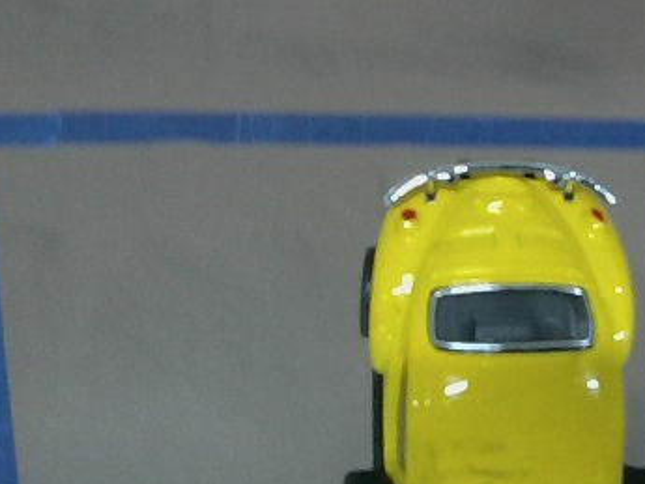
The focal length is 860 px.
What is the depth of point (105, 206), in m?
0.259
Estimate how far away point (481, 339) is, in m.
0.135
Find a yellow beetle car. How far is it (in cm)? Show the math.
Location: (498, 286)
Opposite edges: (380, 409), (623, 409)
Apparent size = 623 - 380 = 243 px
Actual size ≈ 3.9 cm
Distance from the camera = focal length × actual size / apparent size = 860 × 3.9 / 243 = 13.8 cm
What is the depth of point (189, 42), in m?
0.250
